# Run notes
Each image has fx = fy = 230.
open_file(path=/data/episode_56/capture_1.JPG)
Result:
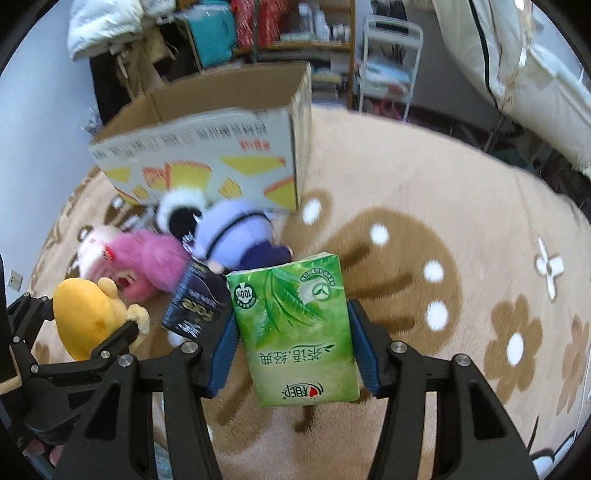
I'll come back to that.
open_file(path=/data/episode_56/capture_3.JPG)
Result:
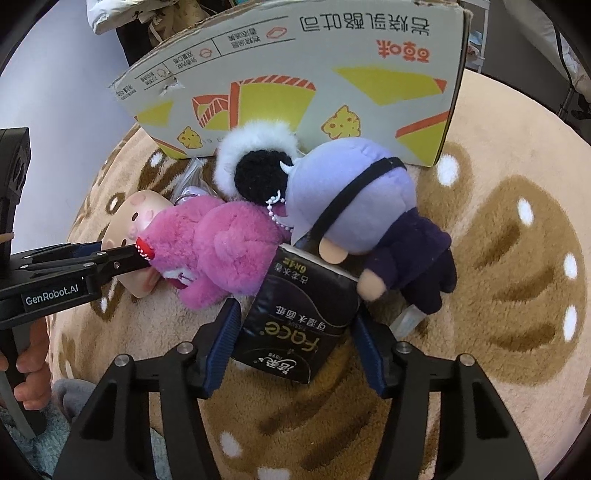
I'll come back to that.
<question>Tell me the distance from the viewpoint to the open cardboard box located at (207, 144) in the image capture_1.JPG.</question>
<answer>0.165m</answer>
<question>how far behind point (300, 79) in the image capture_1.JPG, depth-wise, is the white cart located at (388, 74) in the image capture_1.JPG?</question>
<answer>0.369m</answer>
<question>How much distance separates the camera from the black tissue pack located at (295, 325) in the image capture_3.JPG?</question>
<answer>0.101m</answer>
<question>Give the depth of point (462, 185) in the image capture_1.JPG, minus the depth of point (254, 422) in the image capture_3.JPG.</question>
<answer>0.131m</answer>
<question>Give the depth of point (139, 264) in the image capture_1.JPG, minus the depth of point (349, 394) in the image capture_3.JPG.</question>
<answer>0.066m</answer>
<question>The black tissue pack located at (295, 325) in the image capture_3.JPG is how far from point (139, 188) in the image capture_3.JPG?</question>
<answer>0.233m</answer>
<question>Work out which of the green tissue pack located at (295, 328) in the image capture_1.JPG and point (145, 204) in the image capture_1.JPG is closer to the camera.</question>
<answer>The green tissue pack located at (295, 328) in the image capture_1.JPG</answer>
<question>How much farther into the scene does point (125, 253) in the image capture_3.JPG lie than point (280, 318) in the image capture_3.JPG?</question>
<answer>0.023m</answer>
